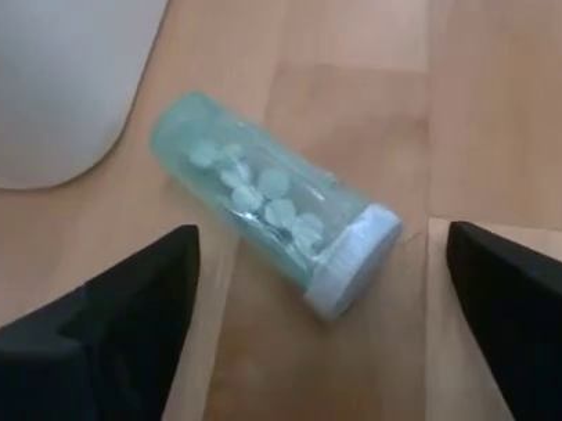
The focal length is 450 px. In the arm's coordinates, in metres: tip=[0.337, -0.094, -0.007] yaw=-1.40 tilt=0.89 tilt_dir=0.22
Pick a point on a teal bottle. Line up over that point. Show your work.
Teal bottle: at (270, 212)
Spot straight below the gripper: (334, 249)
Error right in the picture ≈ -0.014 m
Error up in the picture ≈ 0.006 m
Picture right, in the arm's axes = (cos(yaw), sin(yaw)) = (cos(-1.40), sin(-1.40)) = (0.170, -0.985)
Picture up, in the arm's axes = (-sin(yaw), cos(yaw)) = (0.985, 0.170)
Move = error right · picture right + error up · picture up = -0.014 · (0.170, -0.985) + 0.006 · (0.985, 0.170) = (0.004, 0.015) m
Target = tip + move = (0.337, -0.094) + (0.004, 0.015) = (0.341, -0.079) m
Length of the move = √(0.004² + 0.015²) = 0.016 m
Already lined up (within 0.02 m)? 0.016 < 0.02, so yes
